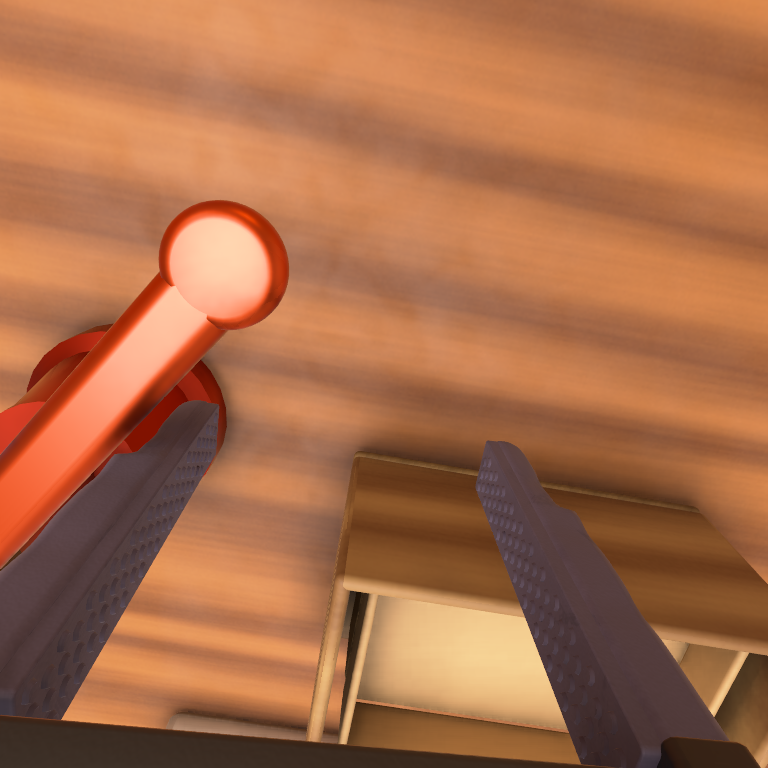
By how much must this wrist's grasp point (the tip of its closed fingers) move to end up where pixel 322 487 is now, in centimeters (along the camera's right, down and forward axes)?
(-2.2, 3.5, 11.6)

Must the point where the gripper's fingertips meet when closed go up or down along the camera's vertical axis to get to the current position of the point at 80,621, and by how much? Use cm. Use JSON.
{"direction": "down", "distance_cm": 1.7}

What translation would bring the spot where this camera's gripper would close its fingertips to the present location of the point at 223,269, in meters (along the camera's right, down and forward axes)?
(-0.022, -0.042, -0.059)

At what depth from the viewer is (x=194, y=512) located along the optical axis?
29.0 centimetres

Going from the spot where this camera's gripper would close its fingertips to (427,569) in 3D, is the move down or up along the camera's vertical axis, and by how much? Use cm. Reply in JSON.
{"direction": "down", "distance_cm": 4.8}

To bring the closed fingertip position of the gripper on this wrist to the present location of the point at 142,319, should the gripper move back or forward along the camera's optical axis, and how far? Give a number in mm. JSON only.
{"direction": "back", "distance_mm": 55}

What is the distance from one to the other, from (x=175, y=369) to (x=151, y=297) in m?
0.016

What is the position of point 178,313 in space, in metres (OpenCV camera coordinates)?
(-0.042, -0.014, 0.111)

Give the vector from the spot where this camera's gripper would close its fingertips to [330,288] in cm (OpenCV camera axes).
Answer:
(-1.4, -6.2, 8.0)

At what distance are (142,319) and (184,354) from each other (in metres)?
0.011

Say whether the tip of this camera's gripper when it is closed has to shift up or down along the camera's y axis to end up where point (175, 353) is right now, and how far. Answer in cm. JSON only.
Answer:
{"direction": "up", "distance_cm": 2.6}

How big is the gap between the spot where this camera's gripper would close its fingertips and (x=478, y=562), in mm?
77

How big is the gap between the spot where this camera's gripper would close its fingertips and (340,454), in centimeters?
11.1

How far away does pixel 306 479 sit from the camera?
0.925ft

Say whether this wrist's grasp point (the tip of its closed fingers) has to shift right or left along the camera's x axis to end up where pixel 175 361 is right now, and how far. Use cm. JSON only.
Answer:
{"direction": "left", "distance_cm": 3.4}

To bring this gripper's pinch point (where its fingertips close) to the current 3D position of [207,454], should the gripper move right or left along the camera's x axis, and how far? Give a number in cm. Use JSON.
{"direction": "left", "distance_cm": 3.9}

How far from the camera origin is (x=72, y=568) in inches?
3.42

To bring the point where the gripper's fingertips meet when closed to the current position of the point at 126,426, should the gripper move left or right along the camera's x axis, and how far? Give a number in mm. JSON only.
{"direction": "left", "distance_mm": 48}

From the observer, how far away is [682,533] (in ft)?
0.829

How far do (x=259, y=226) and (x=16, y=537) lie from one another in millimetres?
98
